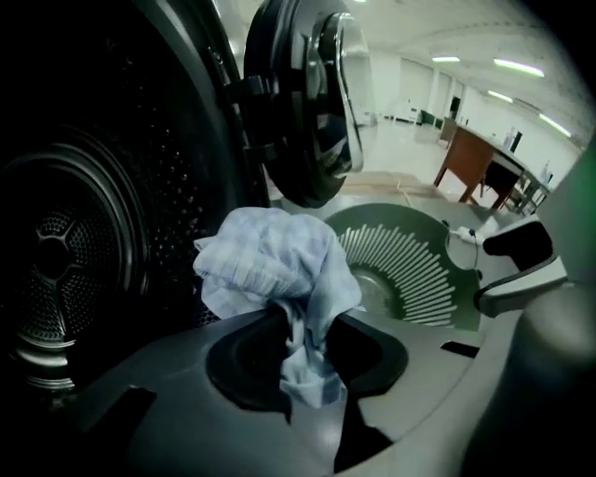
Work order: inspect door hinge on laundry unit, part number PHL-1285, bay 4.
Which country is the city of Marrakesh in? Morocco
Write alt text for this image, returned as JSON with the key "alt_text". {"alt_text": "Wrist-camera view of a gripper with a pale blue checked cloth next to an open front-loading laundry machine and a green basket"}
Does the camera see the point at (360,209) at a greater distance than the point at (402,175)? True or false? False.
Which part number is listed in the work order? PHL-1285
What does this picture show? A gripper holds a light blue checked cloth beside the open door of a front-loading laundry machine, with a green slotted basket nearby.
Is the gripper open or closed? The gripper is closed on the cloth.
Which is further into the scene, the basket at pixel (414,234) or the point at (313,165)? basket at pixel (414,234)
